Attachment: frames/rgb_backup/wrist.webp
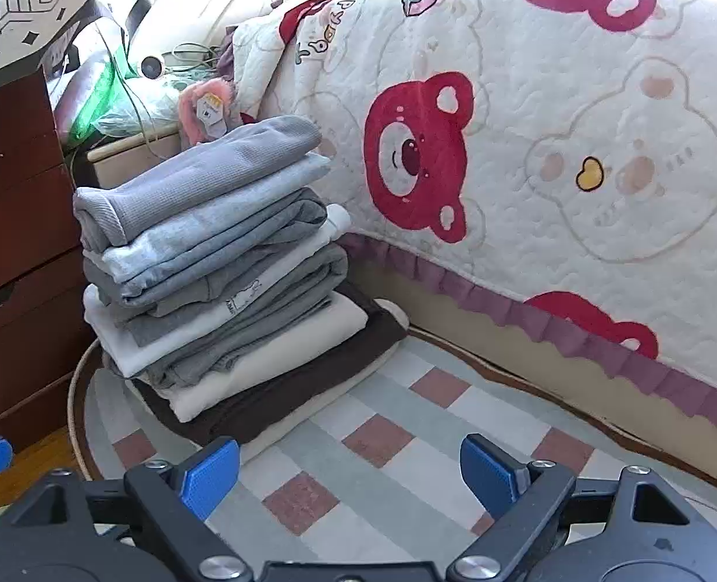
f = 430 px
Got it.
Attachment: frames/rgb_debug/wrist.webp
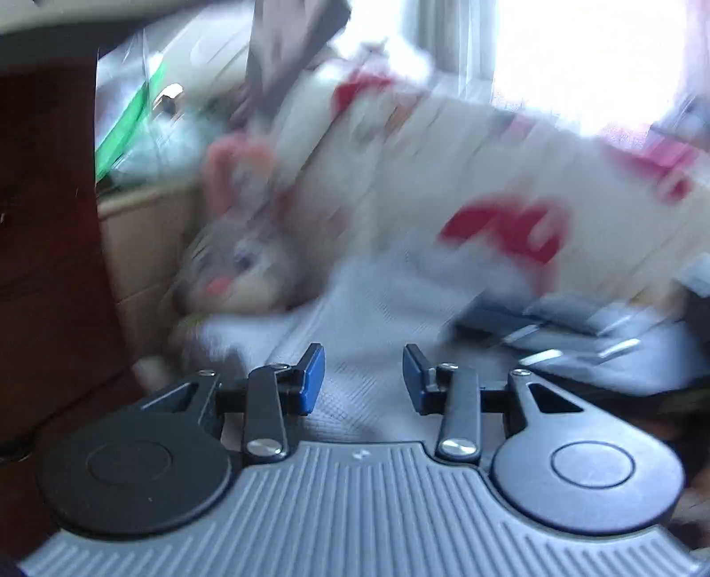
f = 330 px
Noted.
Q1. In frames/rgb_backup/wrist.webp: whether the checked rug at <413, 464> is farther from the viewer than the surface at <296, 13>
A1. No.

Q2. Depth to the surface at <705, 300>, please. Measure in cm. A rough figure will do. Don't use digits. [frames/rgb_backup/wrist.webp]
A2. Thirty-six centimetres.

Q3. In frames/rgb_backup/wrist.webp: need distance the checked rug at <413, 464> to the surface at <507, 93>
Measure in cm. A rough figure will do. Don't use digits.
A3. Forty-eight centimetres.

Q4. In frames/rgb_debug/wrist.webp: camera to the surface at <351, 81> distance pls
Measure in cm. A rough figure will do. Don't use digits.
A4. Fifty-six centimetres.

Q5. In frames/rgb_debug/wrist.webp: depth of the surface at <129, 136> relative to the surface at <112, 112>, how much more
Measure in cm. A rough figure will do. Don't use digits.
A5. Five centimetres.

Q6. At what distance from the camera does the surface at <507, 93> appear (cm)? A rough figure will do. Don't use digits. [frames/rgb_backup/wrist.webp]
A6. Forty-nine centimetres.

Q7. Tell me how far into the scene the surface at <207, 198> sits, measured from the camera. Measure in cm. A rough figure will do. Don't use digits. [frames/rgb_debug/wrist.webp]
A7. Fifty-three centimetres.

